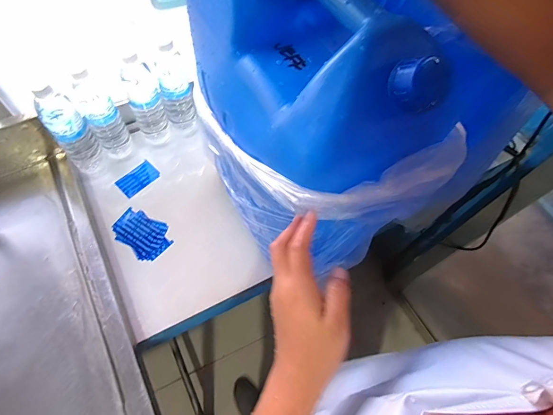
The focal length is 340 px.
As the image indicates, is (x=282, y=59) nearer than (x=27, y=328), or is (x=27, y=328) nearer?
(x=282, y=59)

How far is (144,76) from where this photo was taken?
1.976 feet

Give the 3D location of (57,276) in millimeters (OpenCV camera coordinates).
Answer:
(-363, 114, 532)

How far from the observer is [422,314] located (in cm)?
138.1

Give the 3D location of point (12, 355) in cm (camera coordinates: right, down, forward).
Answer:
(-39.0, 21.8, 46.7)

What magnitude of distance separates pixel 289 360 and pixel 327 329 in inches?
1.75

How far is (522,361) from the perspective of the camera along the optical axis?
0.26 m

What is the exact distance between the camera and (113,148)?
662 mm

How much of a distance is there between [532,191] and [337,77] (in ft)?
4.74

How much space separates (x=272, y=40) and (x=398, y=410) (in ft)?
1.11

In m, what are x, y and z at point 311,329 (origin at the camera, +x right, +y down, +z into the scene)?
(0.029, 0.103, 0.289)

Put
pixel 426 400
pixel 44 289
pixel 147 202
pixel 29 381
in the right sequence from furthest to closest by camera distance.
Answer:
pixel 147 202 > pixel 44 289 > pixel 29 381 > pixel 426 400

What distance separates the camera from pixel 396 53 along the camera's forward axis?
26.3cm

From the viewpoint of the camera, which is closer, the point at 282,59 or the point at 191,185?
the point at 282,59

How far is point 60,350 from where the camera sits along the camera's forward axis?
0.47 metres

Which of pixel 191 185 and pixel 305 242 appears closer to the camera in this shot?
pixel 305 242

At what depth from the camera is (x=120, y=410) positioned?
45.1 centimetres

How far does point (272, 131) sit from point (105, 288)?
0.39 metres

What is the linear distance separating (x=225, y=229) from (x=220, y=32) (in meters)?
0.46

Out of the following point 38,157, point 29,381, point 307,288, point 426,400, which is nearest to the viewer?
point 426,400

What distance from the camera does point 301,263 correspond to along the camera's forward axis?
30.5cm

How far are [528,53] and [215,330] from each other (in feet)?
4.26

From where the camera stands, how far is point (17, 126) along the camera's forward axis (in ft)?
1.81
